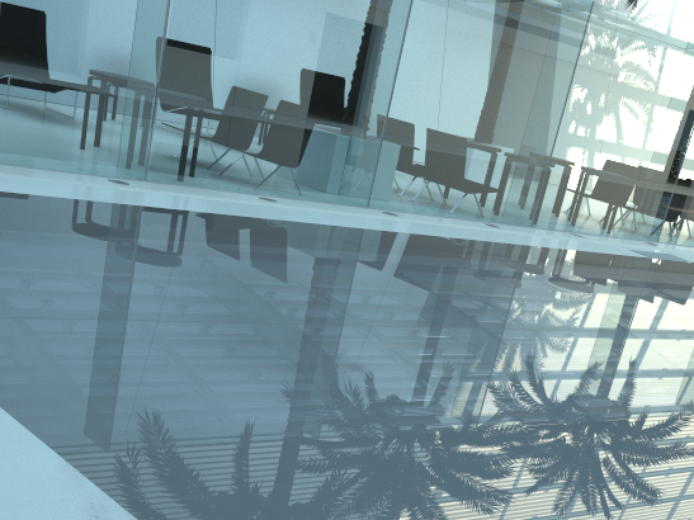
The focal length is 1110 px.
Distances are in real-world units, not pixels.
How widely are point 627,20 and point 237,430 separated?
11436 mm

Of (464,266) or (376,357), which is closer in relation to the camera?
(376,357)

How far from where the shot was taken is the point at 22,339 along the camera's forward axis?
205 inches

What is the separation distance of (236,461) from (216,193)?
7.19m

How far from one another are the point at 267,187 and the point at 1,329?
667cm

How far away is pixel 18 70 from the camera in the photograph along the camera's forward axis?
9.90 metres

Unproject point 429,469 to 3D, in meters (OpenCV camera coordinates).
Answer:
(0.35, 0.86, 4.61)

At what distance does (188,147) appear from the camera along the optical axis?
11125mm

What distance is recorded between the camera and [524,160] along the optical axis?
1423 centimetres

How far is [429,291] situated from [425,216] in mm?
4552

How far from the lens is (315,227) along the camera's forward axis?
35.4ft

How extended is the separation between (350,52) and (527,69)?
268 centimetres

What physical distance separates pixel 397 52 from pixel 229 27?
7.00 ft

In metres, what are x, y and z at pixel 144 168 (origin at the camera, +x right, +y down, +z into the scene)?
(-1.89, -0.82, 10.87)

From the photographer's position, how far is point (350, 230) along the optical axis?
1114cm

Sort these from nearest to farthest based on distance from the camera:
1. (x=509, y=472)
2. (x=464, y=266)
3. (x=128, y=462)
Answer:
1. (x=128, y=462)
2. (x=509, y=472)
3. (x=464, y=266)

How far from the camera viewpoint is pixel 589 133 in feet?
48.8

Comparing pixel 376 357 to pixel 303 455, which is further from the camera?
pixel 376 357

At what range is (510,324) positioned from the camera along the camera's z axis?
822cm

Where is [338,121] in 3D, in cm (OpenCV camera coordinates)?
(-9, -138, 1222)

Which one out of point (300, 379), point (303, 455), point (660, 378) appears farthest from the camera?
point (660, 378)

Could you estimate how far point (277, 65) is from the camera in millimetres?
11558

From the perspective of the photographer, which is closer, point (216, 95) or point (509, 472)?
point (509, 472)
